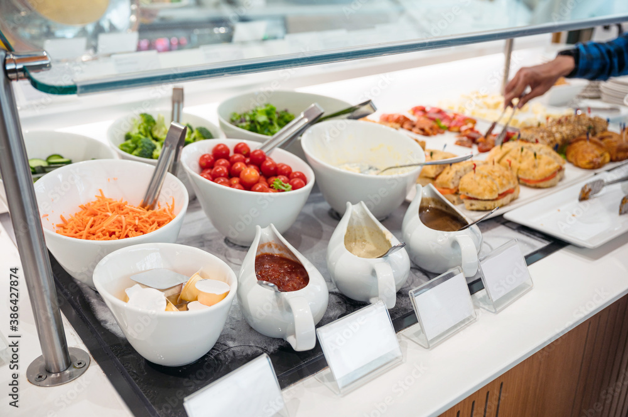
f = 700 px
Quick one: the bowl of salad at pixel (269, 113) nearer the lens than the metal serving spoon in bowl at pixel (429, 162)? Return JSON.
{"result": false}
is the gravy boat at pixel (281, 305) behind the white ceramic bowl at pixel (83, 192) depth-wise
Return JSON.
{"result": false}
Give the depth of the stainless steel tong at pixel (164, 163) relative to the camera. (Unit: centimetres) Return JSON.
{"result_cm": 104.7}
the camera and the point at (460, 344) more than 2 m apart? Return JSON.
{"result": false}
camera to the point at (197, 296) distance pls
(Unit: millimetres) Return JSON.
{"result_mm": 887}
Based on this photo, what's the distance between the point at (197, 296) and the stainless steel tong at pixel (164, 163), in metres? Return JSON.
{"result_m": 0.252}
